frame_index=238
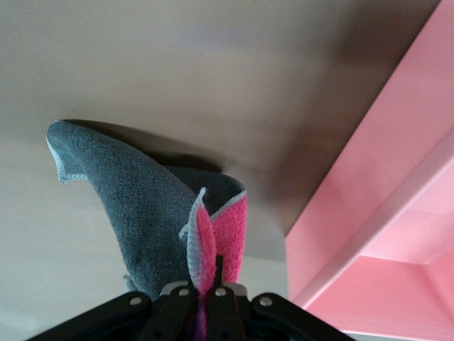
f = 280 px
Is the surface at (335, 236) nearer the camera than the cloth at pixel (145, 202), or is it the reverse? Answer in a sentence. Out of the surface at (335, 236) and the cloth at pixel (145, 202), closest to the camera is the cloth at pixel (145, 202).
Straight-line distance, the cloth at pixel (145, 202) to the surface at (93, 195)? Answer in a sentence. A string stretched from the cloth at pixel (145, 202) to the surface at (93, 195) would measure 5.6 inches.
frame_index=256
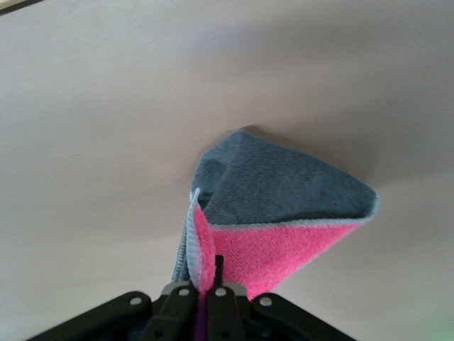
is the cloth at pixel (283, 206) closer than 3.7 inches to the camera no
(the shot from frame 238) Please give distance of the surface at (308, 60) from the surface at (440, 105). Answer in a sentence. The surface at (308, 60) and the surface at (440, 105) are 3.7 inches apart.
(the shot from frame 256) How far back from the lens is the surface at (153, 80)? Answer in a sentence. Looking through the camera, the surface at (153, 80) is about 8.1 inches away.
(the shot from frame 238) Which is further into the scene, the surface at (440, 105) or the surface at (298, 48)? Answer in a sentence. Seen from the camera, of the surface at (440, 105) and the surface at (298, 48) the further one is the surface at (298, 48).
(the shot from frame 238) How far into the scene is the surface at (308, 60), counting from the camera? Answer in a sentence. The surface at (308, 60) has a depth from the camera of 8.3 inches.
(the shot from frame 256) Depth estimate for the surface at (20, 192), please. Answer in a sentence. Measured from the camera, the surface at (20, 192) is 10.5 inches away.
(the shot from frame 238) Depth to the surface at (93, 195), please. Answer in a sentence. The surface at (93, 195) appears at a camera distance of 11.9 inches.
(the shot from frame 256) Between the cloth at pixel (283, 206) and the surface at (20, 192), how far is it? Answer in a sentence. The segment joining the surface at (20, 192) and the cloth at pixel (283, 206) has a length of 10.0 inches.
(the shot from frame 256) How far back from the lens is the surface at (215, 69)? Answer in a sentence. The camera sees the surface at (215, 69) at a depth of 7.9 inches.
